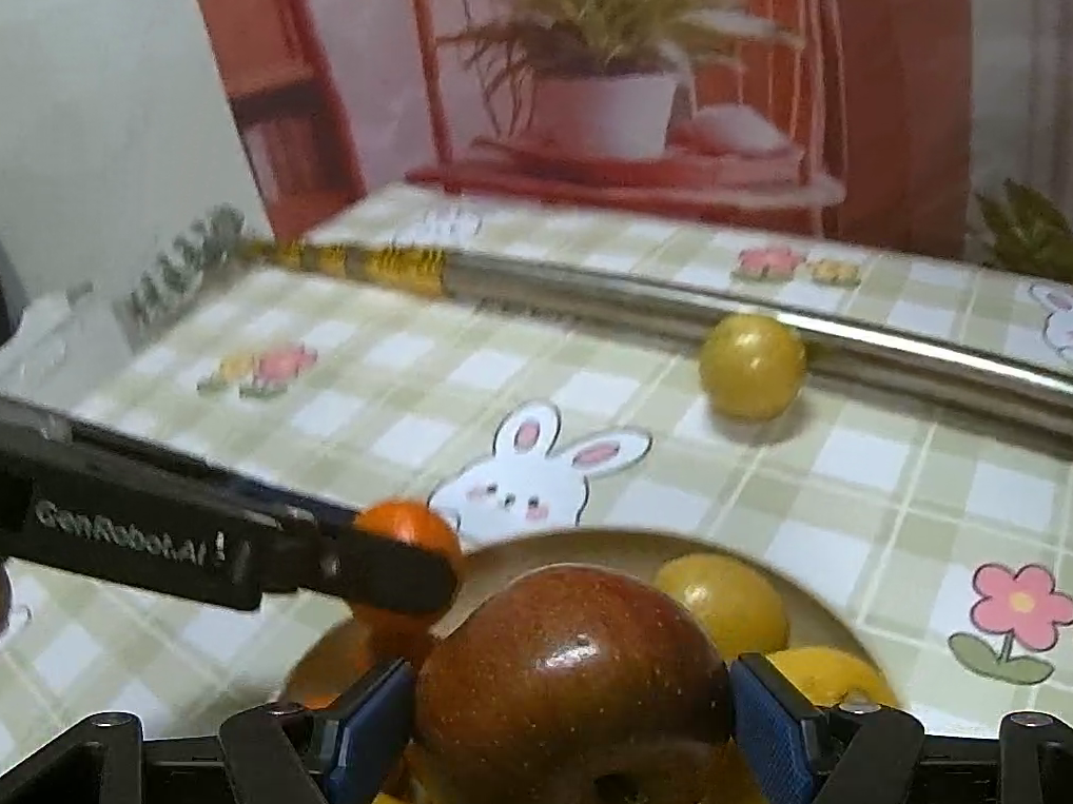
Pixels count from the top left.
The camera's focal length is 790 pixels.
Prompt: Is the width of the yellow round fruit seen at 752,360 too great for fingers that open to 30 millimetres?
Response: Yes

Prompt: Relative to the dark red apple, which way is the yellow round fruit seen at 752,360 in the photo: right or left?
Response: right

Prompt: Would getting the dark red apple to the yellow round fruit seen at 752,360 involve moving it closer to the camera or farther from the camera?
Response: farther

Prompt: To get to the yellow round fruit seen at 752,360, does the dark red apple need to travel up or down in the frame?
Response: up

